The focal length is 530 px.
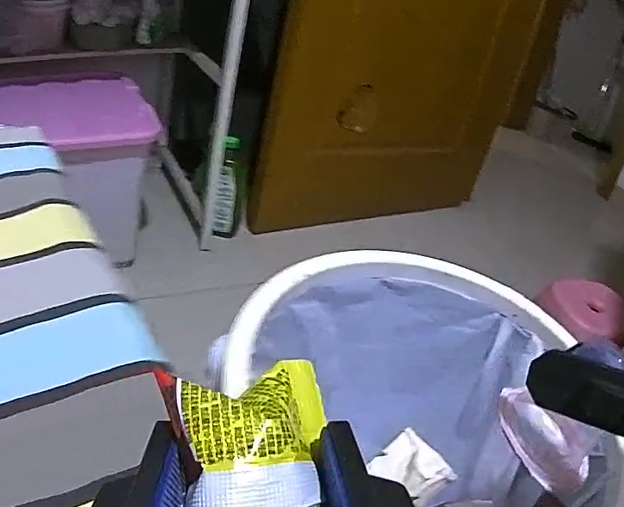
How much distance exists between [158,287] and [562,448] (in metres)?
0.97

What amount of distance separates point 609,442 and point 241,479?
269 mm

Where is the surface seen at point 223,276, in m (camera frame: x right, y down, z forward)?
(-0.191, 0.049, 1.124)

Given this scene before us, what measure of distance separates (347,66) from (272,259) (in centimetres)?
47.4

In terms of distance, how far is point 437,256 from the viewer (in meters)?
1.42

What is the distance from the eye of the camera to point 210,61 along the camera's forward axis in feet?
3.45

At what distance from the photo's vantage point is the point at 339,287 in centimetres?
34.3

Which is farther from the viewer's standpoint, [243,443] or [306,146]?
[306,146]

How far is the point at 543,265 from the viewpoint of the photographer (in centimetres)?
155.8

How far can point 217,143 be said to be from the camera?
1029 millimetres

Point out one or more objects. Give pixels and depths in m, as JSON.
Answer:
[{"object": "yellow snack bag", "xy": [253, 437], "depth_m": 0.099}, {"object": "pink-lidded box", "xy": [68, 109], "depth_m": 0.899}, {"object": "white trash bin", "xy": [614, 472], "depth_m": 0.245}]

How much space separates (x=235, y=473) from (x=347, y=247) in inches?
49.26

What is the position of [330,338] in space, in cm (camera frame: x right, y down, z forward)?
(1.3, 5.7, 35.2)

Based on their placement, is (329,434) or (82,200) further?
(82,200)

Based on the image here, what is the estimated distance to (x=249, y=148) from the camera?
1198mm

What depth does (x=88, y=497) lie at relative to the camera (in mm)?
175

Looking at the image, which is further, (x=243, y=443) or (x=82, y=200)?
(x=82, y=200)

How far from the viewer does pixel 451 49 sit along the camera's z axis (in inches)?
50.00
